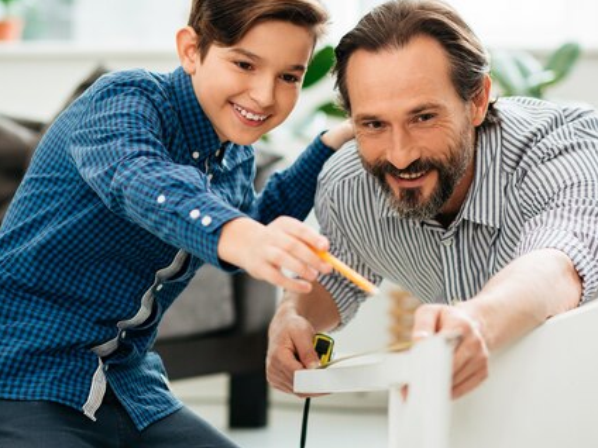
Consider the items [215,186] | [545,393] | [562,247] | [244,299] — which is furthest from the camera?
[244,299]

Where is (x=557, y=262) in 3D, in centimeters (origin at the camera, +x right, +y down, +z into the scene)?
(28, 4, 122)

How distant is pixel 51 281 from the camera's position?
136 cm

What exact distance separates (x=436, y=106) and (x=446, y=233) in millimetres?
204

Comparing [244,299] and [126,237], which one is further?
[244,299]

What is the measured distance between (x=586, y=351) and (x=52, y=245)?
0.65 metres

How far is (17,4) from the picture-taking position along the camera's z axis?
13.0ft

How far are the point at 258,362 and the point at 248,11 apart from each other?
1.53 m

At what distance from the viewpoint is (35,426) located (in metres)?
1.33

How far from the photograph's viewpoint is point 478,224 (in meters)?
1.55

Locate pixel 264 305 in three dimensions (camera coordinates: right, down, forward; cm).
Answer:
(-9, 20, 276)

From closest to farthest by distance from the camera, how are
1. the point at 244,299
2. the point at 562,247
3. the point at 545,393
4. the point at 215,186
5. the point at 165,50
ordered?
1. the point at 545,393
2. the point at 562,247
3. the point at 215,186
4. the point at 244,299
5. the point at 165,50

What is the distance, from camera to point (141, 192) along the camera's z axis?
44.5 inches

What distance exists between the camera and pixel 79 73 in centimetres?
363

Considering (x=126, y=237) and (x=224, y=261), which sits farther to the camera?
(x=126, y=237)

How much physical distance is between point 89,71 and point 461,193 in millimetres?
2271

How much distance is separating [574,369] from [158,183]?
0.45 metres

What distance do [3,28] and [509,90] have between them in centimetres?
194

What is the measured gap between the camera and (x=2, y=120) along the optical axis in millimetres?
3002

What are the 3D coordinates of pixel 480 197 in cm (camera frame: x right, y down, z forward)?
(25, -4, 154)

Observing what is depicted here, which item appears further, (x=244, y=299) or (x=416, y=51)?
(x=244, y=299)

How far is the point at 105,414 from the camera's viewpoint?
142cm

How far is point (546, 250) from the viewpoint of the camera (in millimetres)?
1247
